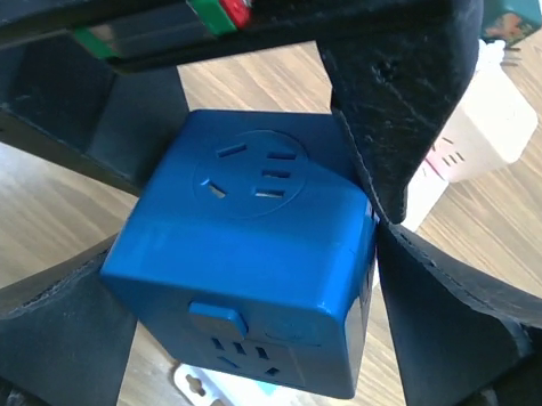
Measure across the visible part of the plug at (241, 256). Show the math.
Real size ≈ 7.5 cm
Endpoints: (219, 371), (271, 111)
Size in the image = √((271 − 219)² + (371 − 111)²) = 265 px
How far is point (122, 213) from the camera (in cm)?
25.6
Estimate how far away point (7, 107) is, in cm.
9.5
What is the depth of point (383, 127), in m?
0.08
